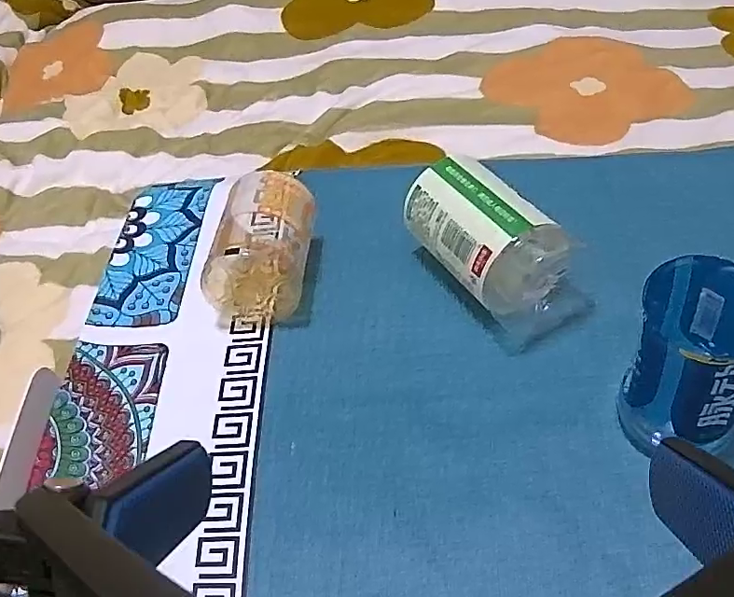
Estimate the distance from the camera to the spot at x=415, y=54.
It's 100.0 centimetres away.

Check: the spot at x=535, y=330 nearer than 21 centimetres to camera?
no

How far does the camera sit from the spot at x=695, y=324?
It's about 32.5 centimetres away.

Give the depth of the spot at x=215, y=516 relative to the camera.
The depth is 33.4 centimetres.

What is the range offset of the spot at x=592, y=165 behind the spot at x=467, y=200?
About 11.0 centimetres further away.

Depth of the spot at x=207, y=34 from the viewer?
It's about 112.9 centimetres away.

How far is the spot at x=695, y=324 to the spot at x=592, y=165?
Close to 20.4 centimetres.

What's the spatial distance between the spot at x=215, y=516 and the spot at x=467, y=200?
I get 21.8 centimetres.

